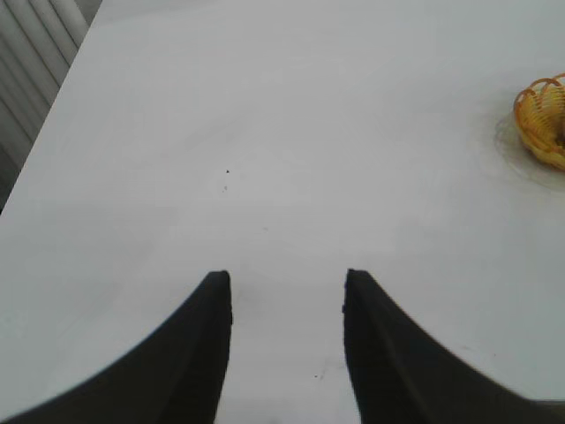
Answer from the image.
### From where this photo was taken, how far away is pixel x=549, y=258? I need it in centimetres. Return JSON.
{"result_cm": 37.5}

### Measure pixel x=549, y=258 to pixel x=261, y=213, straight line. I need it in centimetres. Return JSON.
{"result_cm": 24.4}

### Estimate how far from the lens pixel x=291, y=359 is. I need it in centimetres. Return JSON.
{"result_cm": 33.6}

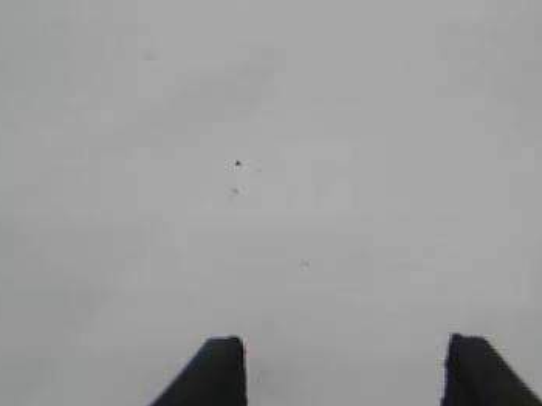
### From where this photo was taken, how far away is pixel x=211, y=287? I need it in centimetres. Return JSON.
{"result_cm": 40.8}

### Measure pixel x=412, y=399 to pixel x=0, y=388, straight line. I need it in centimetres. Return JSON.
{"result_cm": 19.2}

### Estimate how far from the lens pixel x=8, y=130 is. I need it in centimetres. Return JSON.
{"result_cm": 49.0}

